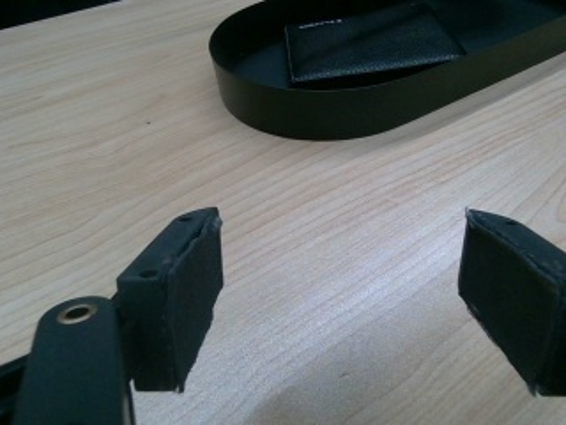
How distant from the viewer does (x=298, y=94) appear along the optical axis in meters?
0.20

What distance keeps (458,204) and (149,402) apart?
149 mm

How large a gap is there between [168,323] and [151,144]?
18.1cm

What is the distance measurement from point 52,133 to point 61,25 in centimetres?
20.5

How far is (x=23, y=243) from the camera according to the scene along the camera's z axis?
0.612 ft

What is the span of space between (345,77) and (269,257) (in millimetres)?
126

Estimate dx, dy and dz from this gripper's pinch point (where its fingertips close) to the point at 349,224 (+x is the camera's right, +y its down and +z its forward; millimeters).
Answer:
(14, -2, 60)

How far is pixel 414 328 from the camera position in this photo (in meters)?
0.14

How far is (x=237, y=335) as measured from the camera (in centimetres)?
14.2

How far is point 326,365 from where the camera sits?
0.428ft

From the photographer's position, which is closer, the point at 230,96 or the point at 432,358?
the point at 432,358

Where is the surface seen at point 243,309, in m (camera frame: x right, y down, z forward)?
(-0.015, 0.037, 0.149)

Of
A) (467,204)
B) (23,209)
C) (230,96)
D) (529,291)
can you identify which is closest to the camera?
(529,291)

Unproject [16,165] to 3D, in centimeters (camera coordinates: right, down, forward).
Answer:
(-15.4, -2.7, 23.1)

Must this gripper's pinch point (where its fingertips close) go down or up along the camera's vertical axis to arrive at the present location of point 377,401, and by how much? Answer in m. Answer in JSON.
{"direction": "down", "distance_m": 0.053}

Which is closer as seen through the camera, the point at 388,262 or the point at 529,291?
the point at 529,291

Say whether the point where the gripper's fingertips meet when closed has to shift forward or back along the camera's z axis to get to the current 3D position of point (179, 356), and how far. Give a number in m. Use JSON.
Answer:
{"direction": "back", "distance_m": 0.038}

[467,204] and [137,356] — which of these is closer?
[137,356]

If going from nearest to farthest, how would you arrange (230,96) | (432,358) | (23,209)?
1. (432,358)
2. (23,209)
3. (230,96)

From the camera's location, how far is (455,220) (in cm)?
16.7

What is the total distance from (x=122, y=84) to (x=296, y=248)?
20.6 cm

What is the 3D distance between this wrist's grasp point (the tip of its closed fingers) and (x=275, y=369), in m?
0.05

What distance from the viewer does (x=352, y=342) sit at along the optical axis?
0.14 meters

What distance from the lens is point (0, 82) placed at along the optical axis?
310mm

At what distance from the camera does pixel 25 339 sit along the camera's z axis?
0.494ft

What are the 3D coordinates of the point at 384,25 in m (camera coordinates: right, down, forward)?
(0.071, -0.130, 0.262)

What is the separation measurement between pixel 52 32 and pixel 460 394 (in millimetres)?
443
